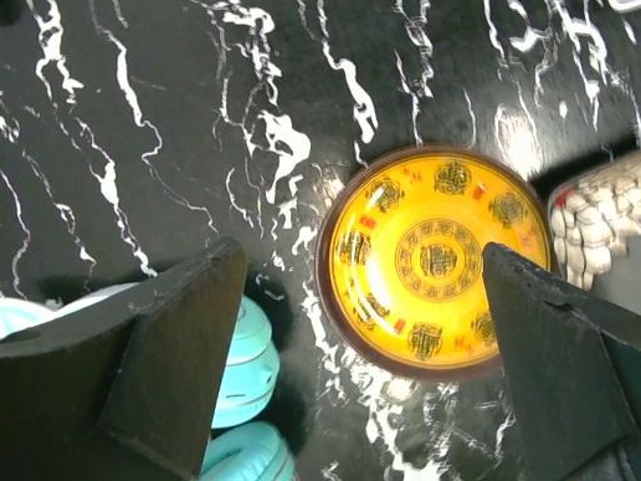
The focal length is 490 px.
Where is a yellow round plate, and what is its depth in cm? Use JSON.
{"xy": [408, 231], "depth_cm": 31.0}
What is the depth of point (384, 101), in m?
0.30
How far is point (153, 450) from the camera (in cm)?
8.6
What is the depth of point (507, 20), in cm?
29.3
